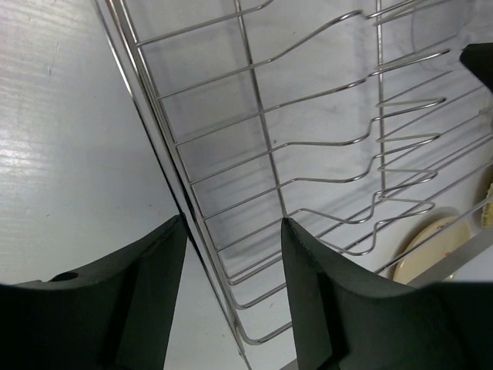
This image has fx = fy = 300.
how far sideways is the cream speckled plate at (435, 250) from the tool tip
27.5 centimetres right

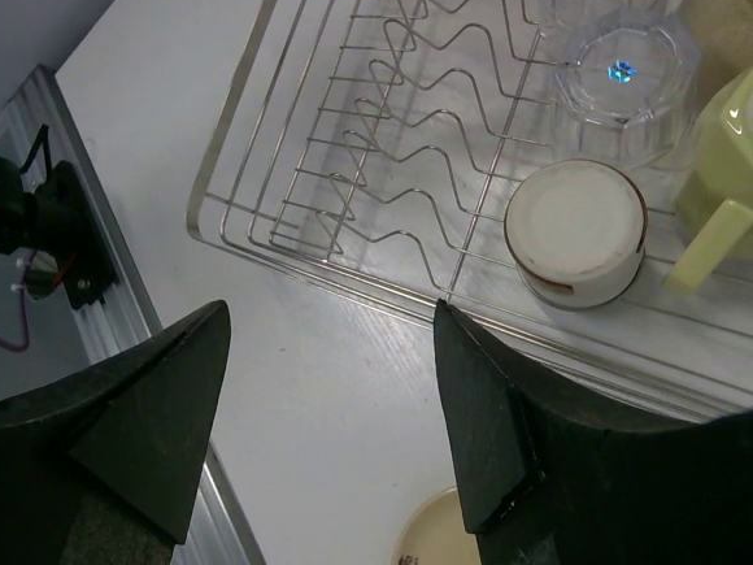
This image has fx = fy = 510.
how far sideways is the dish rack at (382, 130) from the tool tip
3.3 centimetres right

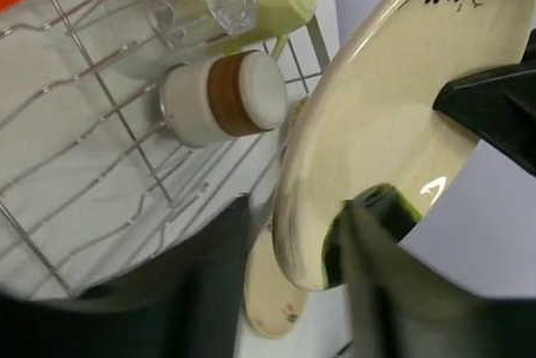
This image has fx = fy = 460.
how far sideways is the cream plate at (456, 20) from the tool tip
5.9 centimetres right

